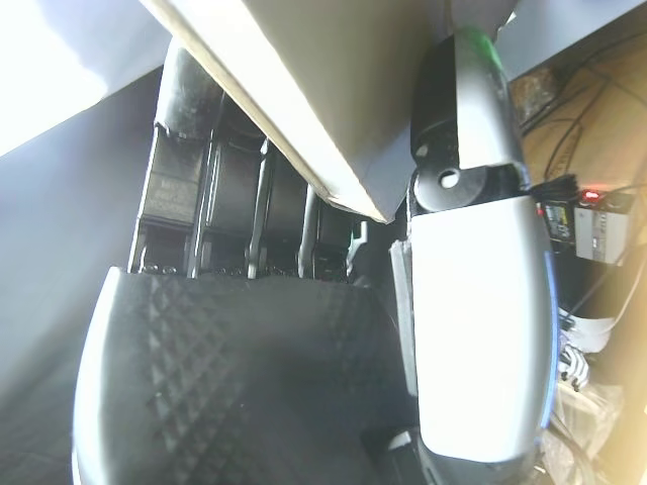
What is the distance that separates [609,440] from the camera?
0.906 metres

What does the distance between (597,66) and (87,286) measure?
3.825 feet

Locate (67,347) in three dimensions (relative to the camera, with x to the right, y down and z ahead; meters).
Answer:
(-0.419, 0.141, 0.501)

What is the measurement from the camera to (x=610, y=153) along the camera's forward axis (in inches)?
23.93

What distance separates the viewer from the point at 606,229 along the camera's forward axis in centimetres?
61.3

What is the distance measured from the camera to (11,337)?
456mm

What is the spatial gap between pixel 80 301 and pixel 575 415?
125.4 cm

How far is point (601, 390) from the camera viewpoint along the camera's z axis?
0.875 metres

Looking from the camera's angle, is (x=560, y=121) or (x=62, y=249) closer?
(x=62, y=249)

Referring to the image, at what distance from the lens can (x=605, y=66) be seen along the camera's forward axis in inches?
27.21

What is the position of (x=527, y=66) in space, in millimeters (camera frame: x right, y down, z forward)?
(329, -317, 499)

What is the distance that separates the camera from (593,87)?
0.701 meters

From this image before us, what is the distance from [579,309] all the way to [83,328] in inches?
42.50

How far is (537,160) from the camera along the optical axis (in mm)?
751

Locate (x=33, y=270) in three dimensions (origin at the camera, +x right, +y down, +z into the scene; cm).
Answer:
(-43.9, 1.5, 46.1)

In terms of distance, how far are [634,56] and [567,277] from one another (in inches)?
20.05

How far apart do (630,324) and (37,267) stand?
4.571 ft

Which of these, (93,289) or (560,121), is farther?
(560,121)

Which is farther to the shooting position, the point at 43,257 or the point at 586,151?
the point at 586,151

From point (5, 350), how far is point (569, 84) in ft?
4.222

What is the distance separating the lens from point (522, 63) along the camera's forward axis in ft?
1.644
